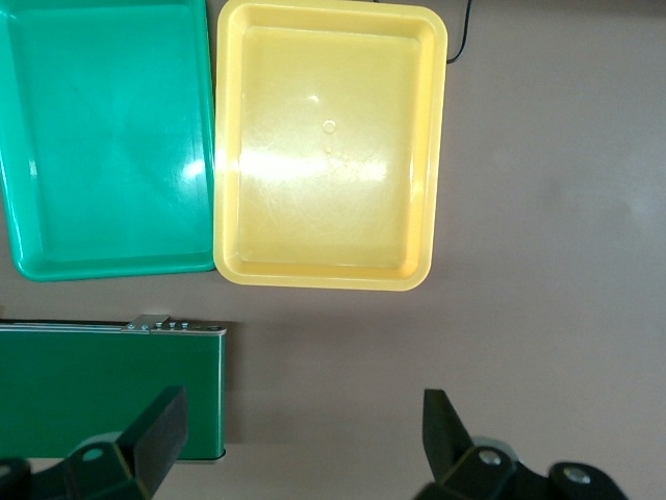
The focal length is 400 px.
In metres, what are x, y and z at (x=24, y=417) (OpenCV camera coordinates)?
(-0.351, 0.186, 0.450)

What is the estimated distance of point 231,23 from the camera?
1.494ft

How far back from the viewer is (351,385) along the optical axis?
0.540 meters

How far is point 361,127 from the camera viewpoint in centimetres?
50.0

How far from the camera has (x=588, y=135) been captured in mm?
517

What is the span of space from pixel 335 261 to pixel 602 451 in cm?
47.1

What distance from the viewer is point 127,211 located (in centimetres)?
49.9

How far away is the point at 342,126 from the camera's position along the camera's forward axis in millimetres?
498

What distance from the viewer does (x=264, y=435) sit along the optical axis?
543 mm

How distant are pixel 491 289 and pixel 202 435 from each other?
0.404 m

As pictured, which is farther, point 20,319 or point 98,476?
point 20,319

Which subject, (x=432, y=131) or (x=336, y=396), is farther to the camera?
(x=336, y=396)

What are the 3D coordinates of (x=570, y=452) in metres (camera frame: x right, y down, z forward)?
(0.335, 0.286, 0.568)

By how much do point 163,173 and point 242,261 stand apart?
0.146 meters

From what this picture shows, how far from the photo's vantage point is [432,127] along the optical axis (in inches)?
18.85

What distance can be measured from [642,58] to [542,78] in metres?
0.131

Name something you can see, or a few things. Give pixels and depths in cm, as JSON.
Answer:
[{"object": "yellow tray", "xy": [330, 157], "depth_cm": 50.2}]

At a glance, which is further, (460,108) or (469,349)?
(469,349)
